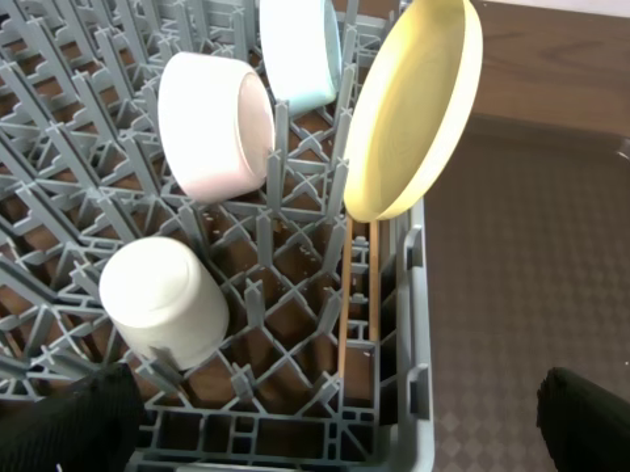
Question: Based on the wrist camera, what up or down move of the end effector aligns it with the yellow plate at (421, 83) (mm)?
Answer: Up: 32 mm

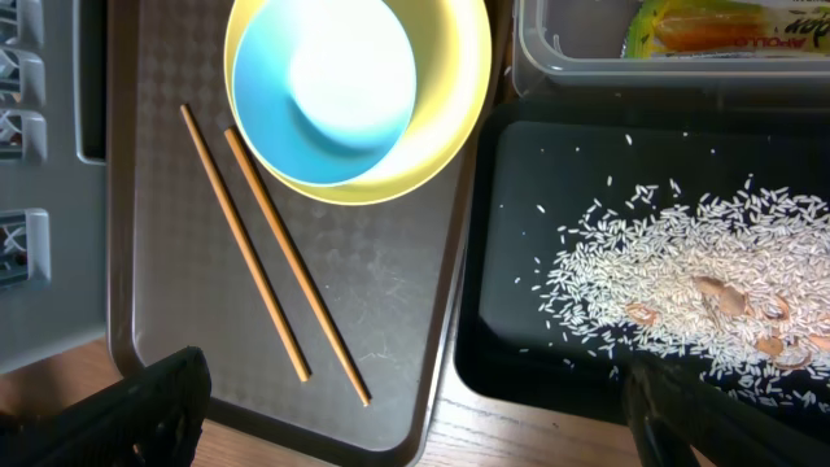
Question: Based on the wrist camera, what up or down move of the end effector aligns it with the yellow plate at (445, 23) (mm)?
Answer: Up: 81 mm

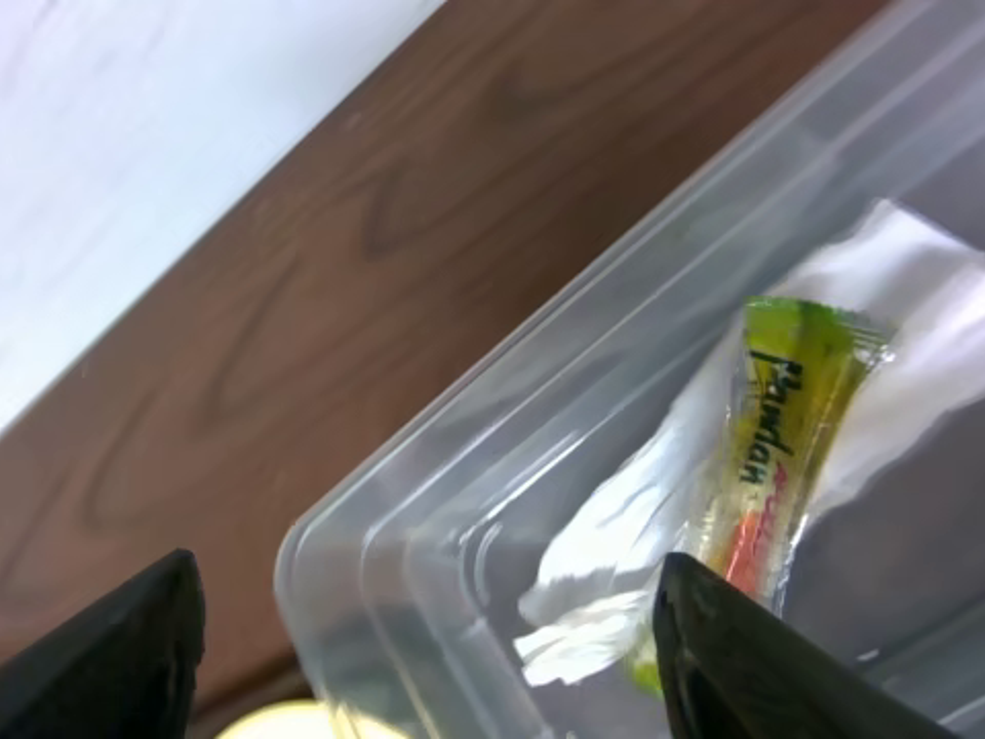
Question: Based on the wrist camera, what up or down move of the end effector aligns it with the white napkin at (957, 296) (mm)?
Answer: Up: 7 mm

